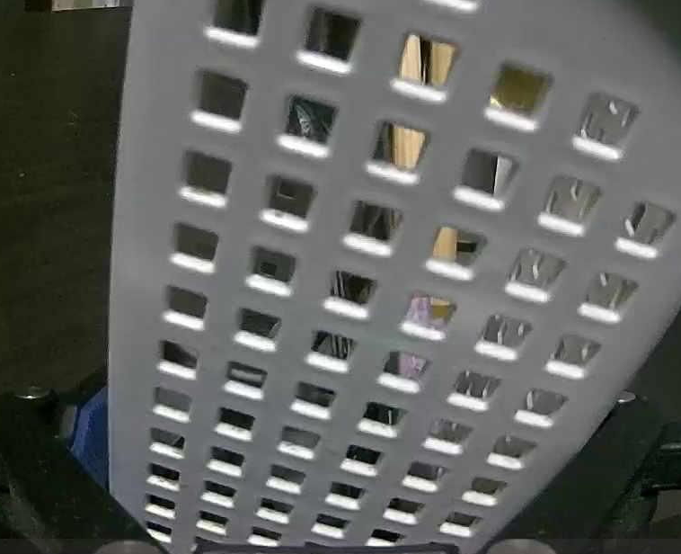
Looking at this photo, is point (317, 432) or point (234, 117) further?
point (317, 432)

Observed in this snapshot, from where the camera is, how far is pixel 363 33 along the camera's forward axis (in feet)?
0.203

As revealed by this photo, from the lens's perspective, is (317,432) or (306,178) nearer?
(306,178)

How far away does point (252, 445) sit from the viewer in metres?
0.099

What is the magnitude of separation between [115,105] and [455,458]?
0.291 meters

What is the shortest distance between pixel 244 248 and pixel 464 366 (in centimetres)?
3.1

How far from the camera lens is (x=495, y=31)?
2.33 inches

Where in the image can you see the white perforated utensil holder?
(408,140)

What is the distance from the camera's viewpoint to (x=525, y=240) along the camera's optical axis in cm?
7.2

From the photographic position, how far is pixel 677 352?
0.903 ft

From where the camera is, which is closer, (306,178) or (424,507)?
(306,178)

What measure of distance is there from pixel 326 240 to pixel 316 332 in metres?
0.014

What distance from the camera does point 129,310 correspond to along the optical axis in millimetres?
88

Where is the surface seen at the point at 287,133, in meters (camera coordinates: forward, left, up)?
(0.070, 0.006, 0.015)

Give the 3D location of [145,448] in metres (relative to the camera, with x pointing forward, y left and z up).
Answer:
(0.104, 0.031, -0.028)

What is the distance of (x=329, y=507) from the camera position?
0.105 metres

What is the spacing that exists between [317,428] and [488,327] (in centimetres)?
2.9

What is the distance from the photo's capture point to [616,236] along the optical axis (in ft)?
0.230
